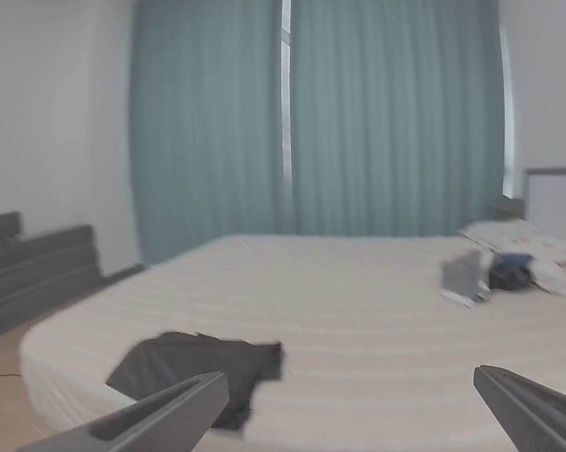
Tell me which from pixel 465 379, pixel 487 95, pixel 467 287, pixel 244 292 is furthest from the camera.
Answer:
pixel 487 95

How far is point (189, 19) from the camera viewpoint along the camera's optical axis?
212.0 centimetres

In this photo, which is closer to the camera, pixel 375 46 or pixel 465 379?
pixel 465 379

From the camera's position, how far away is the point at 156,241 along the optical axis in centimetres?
261.9

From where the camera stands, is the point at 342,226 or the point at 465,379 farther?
the point at 342,226

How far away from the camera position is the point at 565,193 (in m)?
0.894

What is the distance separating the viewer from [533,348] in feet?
1.261

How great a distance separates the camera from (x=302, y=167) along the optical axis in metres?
2.051

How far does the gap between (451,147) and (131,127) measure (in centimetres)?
285.2

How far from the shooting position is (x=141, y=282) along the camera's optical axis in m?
1.025

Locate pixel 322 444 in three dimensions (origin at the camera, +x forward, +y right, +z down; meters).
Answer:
(0.317, 0.042, 0.315)

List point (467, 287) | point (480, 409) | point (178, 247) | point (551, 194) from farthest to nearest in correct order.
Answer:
point (178, 247) → point (551, 194) → point (467, 287) → point (480, 409)

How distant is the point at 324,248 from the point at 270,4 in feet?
6.628

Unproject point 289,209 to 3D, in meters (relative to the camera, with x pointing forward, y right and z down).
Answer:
(2.139, 0.048, -0.131)

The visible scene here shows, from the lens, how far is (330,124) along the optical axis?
6.320ft

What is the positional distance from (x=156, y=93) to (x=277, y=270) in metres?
2.211

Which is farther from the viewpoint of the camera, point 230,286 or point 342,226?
point 342,226

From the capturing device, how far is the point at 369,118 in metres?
1.827

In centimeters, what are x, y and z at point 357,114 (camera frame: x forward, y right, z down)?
(185.0, 51.9, -82.7)

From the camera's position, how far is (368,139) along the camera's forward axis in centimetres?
185.8

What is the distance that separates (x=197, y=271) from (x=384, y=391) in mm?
938

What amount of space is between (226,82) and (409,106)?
1459mm

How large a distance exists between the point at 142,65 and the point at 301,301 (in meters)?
2.774
